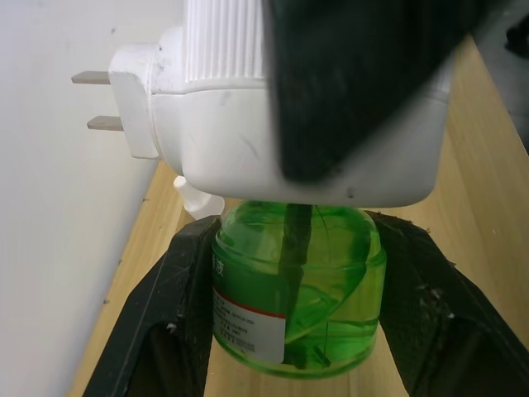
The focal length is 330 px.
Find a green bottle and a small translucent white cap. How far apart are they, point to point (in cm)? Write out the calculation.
Green bottle: at (315, 291), depth: about 6.7 cm
Small translucent white cap: at (201, 204), depth: about 24.2 cm
Difference across the image: about 5.8 cm
Depth difference = 24.2 - 6.7 = 17.5 cm
Straight-line distance = sqrt(difference across the image^2 + depth difference^2) = sqrt(5.8^2 + 17.5^2) = 18.4 cm
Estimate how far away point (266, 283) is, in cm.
6.7
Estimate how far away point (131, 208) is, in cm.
30.6
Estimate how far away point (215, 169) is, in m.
0.06
